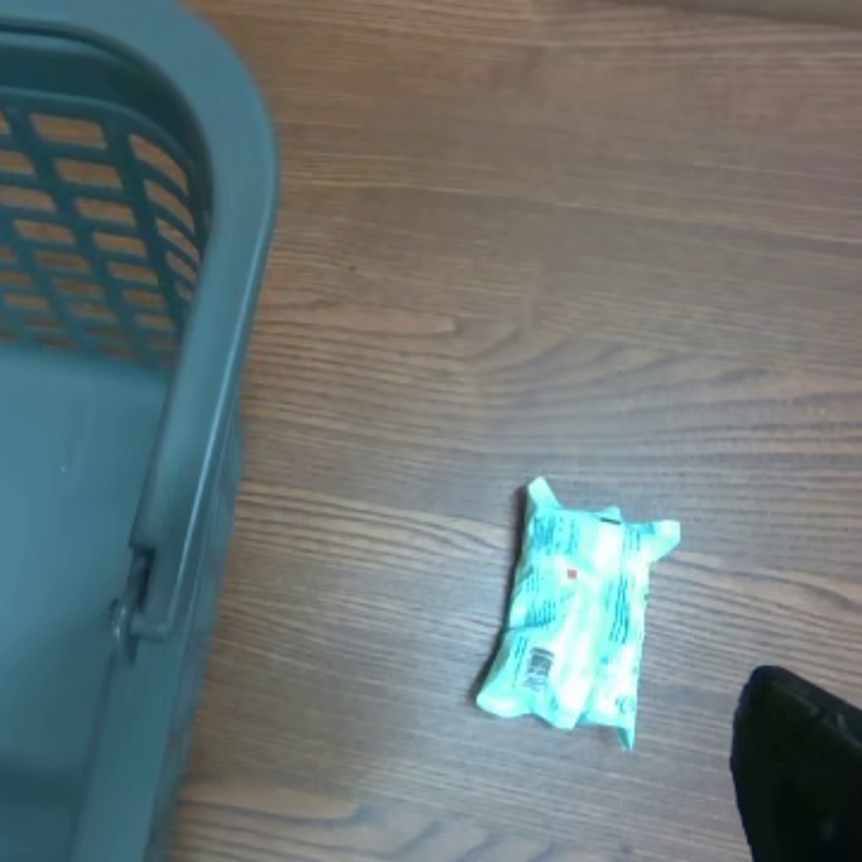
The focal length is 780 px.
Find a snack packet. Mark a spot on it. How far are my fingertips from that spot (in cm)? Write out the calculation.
Where the fingertips would meet: at (309, 709), depth ≈ 9.5 cm
Snack packet: at (563, 674), depth ≈ 40.1 cm
Ahead = object depth − fingertip depth = 40.1 − 9.5 = 30.6 cm
Right of the fingertips ≈ 12.9 cm
Down from the fingertips ≈ 9.0 cm
Distance = √(ahead² + right² + down²) = √(30.6² + 12.9² + 9.0²) = 34.4 cm
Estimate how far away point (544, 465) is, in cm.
45.5
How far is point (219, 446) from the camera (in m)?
0.182
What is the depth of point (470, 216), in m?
0.500
